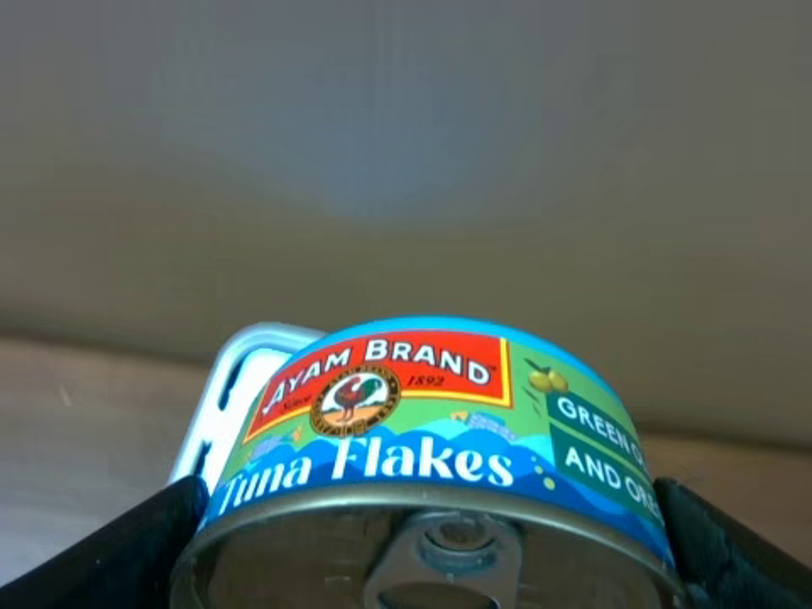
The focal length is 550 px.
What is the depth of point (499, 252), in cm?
25.9
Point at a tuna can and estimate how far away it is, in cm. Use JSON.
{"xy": [435, 484], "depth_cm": 6.7}
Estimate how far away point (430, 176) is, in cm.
23.3
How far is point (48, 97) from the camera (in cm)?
23.0
